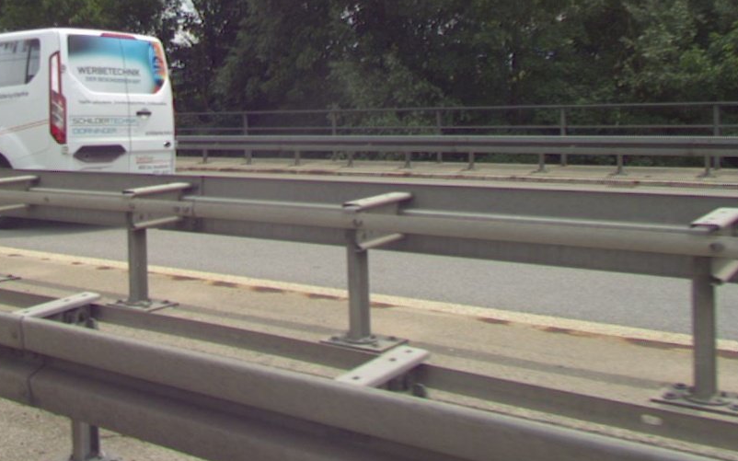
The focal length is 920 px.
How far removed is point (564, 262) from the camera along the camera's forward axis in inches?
154

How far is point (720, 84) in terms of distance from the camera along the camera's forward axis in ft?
80.4

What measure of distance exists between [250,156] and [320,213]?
10.3ft

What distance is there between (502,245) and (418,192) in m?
0.48

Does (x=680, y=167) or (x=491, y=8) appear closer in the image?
(x=680, y=167)

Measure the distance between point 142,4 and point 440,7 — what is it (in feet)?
37.1

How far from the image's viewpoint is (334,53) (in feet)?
23.5

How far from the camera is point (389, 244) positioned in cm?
435

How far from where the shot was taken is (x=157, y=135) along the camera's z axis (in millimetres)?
7447

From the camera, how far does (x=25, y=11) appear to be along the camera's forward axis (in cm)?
3002

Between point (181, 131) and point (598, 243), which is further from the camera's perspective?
point (181, 131)

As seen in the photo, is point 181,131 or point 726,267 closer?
point 726,267

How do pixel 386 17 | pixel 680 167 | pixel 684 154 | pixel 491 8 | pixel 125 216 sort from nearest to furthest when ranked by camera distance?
pixel 125 216 → pixel 684 154 → pixel 680 167 → pixel 491 8 → pixel 386 17

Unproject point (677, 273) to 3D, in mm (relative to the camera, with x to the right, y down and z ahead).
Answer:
(1112, 139, 3757)

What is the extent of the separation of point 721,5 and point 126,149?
23.4 metres

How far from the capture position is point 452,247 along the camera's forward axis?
419 cm

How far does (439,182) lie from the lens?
419cm

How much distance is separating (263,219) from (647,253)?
1.54 metres

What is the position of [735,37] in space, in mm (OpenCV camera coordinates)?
(9273, -4948, 25738)

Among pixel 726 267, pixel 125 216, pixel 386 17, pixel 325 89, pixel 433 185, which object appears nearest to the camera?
pixel 726 267

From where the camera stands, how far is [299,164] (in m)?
6.92

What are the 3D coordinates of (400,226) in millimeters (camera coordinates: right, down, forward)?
(115, -16, 3802)

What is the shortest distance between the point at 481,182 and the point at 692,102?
1395cm
